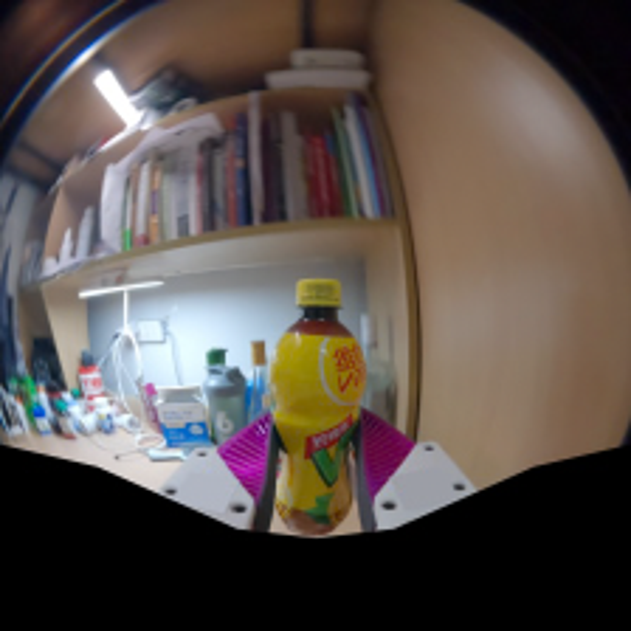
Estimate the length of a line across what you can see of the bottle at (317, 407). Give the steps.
True size ≈ 3.9 cm
Edges: (274, 407), (359, 407)
Size in the image = 359 - 274 = 85 px
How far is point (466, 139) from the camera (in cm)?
17.5
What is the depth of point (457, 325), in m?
0.271
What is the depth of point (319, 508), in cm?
10.1
